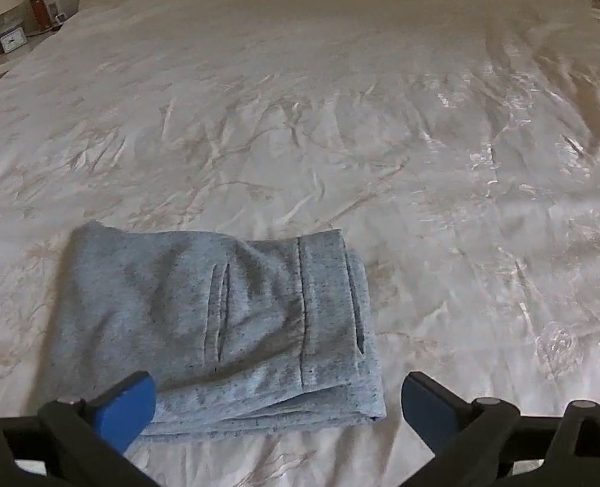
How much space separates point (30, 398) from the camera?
0.353 meters

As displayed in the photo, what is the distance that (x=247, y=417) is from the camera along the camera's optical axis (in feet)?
1.072

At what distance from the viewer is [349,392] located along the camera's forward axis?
331mm

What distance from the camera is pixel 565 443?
0.068 m

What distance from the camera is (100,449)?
0.220 ft

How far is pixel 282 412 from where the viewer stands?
0.328 meters

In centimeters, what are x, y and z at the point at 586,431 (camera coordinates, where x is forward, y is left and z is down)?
(7.7, -6.6, 4.0)

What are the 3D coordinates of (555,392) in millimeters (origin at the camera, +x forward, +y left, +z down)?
(330, -234, 127)

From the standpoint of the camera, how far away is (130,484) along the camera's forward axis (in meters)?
0.057

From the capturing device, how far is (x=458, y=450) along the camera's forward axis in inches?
2.79

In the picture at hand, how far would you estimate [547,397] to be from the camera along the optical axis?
1.077 feet

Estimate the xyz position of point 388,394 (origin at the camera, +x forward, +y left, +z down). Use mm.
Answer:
(349, -76, 126)
